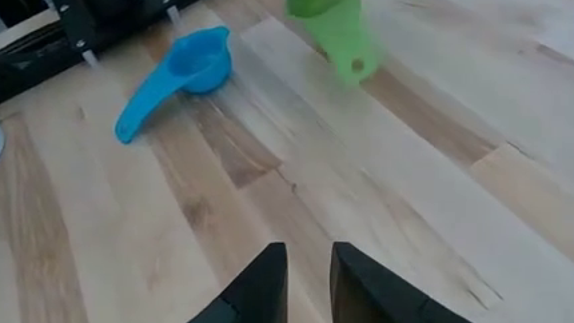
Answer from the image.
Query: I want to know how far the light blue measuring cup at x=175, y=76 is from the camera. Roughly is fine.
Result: Its depth is about 39 cm.
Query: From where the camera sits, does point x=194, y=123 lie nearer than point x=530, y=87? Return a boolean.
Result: false
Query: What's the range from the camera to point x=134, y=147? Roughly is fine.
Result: Somewhere near 38 cm.
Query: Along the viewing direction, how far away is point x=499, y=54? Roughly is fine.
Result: About 36 cm.
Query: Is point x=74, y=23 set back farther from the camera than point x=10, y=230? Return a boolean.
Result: true
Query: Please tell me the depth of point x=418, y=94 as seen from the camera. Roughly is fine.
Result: Close to 35 cm.
